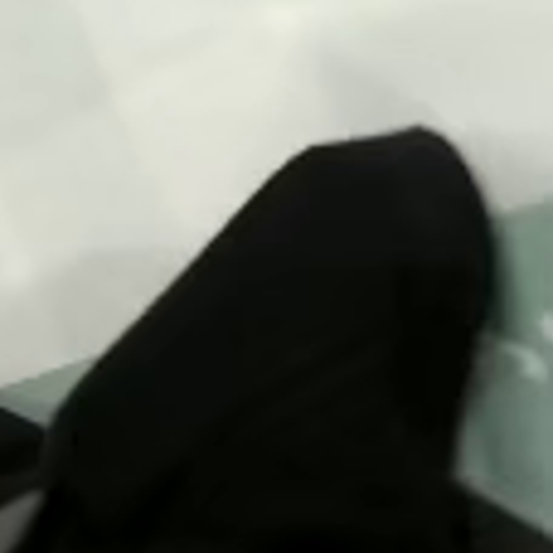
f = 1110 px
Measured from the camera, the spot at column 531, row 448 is 17 centimeters away.
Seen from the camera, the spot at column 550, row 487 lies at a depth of 18 centimeters.
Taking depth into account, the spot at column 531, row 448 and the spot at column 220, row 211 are 7 centimeters apart.
